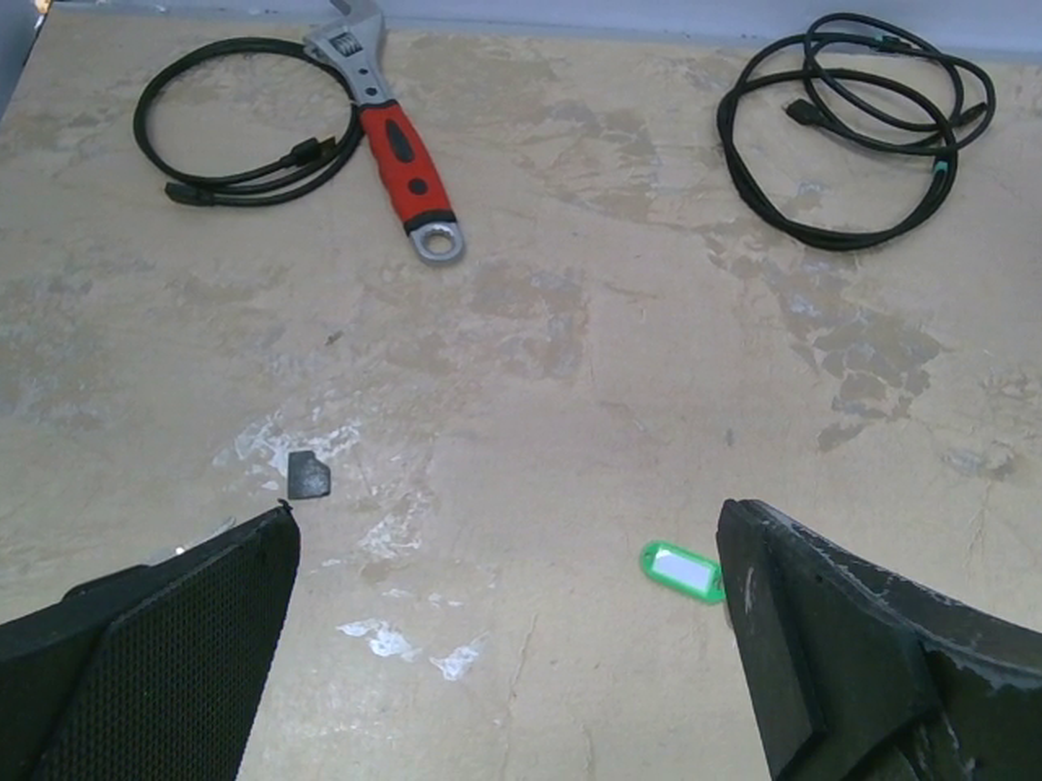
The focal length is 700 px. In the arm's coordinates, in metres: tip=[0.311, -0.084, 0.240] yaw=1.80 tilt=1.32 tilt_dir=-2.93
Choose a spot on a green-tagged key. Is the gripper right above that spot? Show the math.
Green-tagged key: at (676, 568)
Spot straight below the gripper: (508, 654)
Error right in the image ≈ 0.087 m
Error up in the image ≈ 0.041 m
Image right, in the arm's axes = (cos(yaw), sin(yaw)) = (cos(1.80), sin(1.80)) = (-0.227, 0.974)
Image up, in the arm's axes = (-sin(yaw), cos(yaw)) = (-0.974, -0.227)
Move = error right · image right + error up · image up = 0.087 · (-0.227, 0.974) + 0.041 · (-0.974, -0.227) = (-0.060, 0.075) m
Goal = tip + move = (0.311, -0.084) + (-0.060, 0.075) = (0.251, -0.009) m
Distance to move = √((-0.060)² + 0.075²) = 0.096 m
Lined up (within 0.02 m)? 0.096 ≥ 0.02, so no
